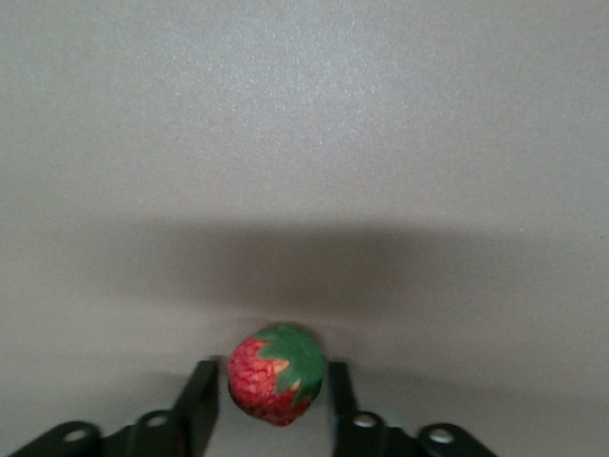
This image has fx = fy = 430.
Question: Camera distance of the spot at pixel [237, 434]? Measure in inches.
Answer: 6.4 inches

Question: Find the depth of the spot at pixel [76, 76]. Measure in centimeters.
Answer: 14.5 centimeters

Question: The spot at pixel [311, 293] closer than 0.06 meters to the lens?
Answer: Nope

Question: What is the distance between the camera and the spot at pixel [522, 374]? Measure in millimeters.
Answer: 158 millimeters

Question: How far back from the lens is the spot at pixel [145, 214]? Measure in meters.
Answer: 0.152 meters

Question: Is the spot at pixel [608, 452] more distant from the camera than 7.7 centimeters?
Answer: Yep

